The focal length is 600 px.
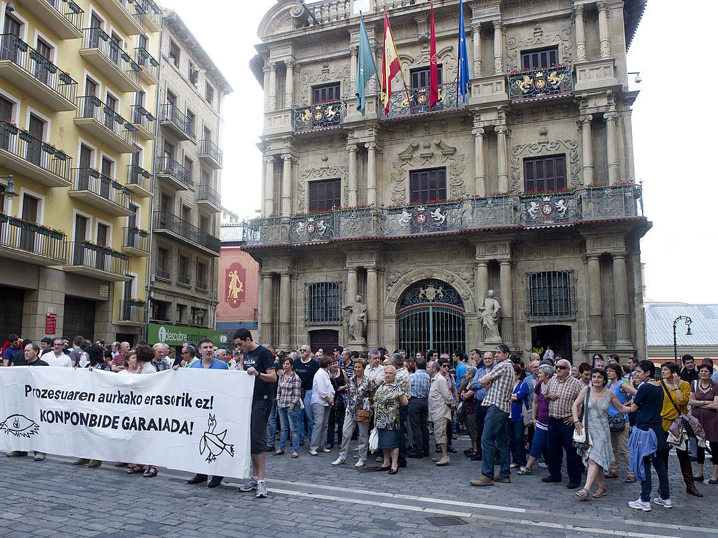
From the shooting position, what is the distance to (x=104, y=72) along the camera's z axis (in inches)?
1073

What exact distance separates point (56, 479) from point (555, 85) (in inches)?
832

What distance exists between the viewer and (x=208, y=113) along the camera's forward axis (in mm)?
38226

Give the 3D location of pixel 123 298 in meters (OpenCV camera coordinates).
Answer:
(-11.28, 1.40, 28.63)

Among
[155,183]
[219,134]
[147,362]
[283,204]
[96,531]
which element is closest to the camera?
[96,531]

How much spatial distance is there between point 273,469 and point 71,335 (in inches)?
776

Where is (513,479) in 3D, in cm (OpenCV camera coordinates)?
(236, 322, 908)

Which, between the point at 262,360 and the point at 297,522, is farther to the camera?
the point at 262,360

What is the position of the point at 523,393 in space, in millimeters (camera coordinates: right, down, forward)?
(2672, 2022, 9614)

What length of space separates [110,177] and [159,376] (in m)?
21.9

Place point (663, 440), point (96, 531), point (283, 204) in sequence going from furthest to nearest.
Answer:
point (283, 204), point (663, 440), point (96, 531)

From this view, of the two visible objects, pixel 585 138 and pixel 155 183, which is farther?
pixel 155 183

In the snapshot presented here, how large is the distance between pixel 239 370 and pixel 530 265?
53.6ft

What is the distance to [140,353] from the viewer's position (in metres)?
8.93

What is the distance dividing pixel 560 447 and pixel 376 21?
21430 mm

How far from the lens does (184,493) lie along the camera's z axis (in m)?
7.65

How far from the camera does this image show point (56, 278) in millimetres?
23829

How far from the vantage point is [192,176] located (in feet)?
118

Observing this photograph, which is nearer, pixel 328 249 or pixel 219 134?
pixel 328 249

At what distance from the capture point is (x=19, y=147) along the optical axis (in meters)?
21.6

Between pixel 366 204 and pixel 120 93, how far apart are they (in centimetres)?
1388

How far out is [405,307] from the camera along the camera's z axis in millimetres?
23919

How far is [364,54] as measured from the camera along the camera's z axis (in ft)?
76.5
